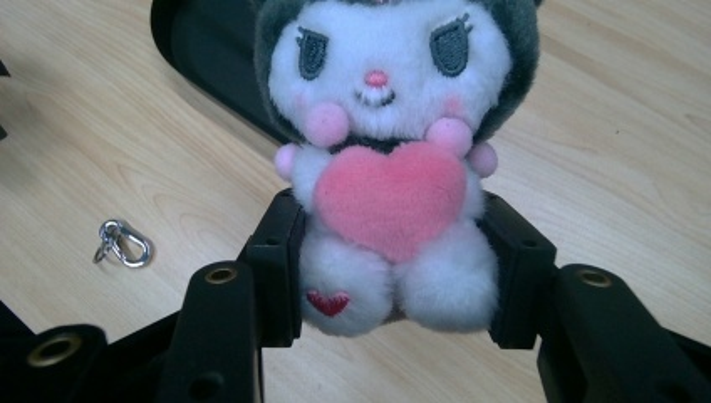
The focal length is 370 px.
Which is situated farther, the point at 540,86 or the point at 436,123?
the point at 540,86

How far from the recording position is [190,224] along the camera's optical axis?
292 mm

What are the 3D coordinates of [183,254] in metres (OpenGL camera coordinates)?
(-0.135, -0.042, -0.287)

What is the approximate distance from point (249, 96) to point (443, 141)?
276 mm

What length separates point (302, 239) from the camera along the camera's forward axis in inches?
3.20

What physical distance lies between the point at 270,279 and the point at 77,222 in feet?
1.031

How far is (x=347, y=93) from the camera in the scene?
7.1cm

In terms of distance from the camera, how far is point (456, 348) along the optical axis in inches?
9.95

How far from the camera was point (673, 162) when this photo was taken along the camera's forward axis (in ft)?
0.878

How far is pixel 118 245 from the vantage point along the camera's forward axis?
0.292m

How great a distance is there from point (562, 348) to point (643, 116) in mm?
296

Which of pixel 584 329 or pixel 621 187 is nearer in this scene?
pixel 584 329

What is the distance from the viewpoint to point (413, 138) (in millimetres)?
73

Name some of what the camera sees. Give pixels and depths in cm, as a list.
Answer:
- plush toy [391, 168]: 6.9 cm

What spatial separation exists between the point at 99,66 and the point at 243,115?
156mm

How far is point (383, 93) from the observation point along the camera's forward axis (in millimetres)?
69

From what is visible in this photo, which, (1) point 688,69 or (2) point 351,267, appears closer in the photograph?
(2) point 351,267

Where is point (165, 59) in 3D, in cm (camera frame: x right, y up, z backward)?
(-16.0, 11.9, -30.5)
